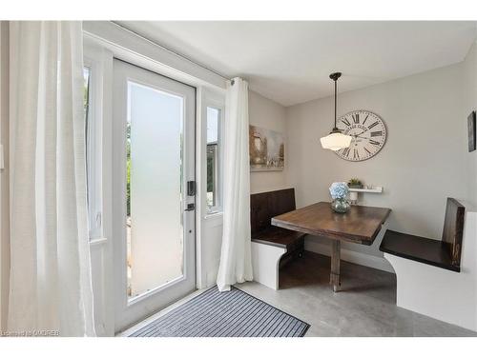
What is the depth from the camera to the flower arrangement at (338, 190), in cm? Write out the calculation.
Edge pixels: (329, 190), (349, 190)
Actual size across the line of sight ≈ 22.1 cm
Size in the image = 349 - 329 = 20 px
Focal length ≈ 200 px
Distance = focal length * actual size / size in the image = 200 * 22.1 / 20 = 221.0 cm
